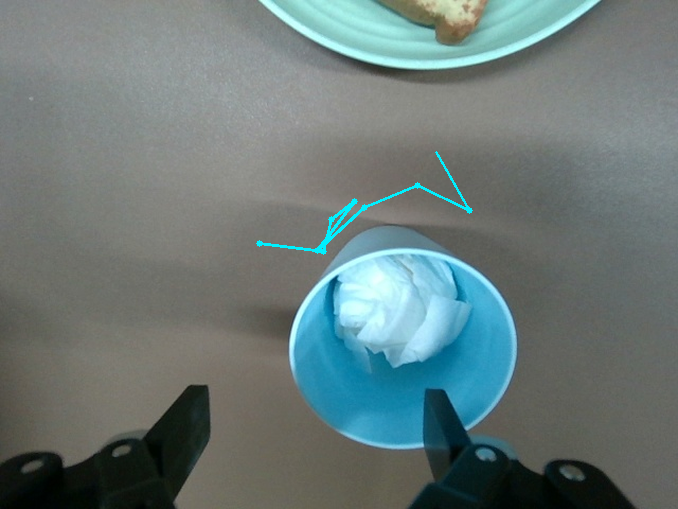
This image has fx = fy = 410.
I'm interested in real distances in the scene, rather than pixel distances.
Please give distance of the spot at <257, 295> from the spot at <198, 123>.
approx. 9.3 centimeters
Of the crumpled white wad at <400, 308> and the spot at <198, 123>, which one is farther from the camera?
the spot at <198, 123>
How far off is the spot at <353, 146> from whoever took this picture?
approx. 20.1 centimeters
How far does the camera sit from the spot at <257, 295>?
approx. 22.6 centimeters
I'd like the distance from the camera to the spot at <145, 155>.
approx. 20.7 centimeters
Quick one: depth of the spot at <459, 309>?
approx. 17.0 centimeters
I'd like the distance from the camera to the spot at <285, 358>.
approx. 23.6 centimeters
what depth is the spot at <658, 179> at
approx. 19.9 centimeters
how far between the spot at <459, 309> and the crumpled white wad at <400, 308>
approx. 2.4 centimeters
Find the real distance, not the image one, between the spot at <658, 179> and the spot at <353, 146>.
approx. 15.0 centimeters
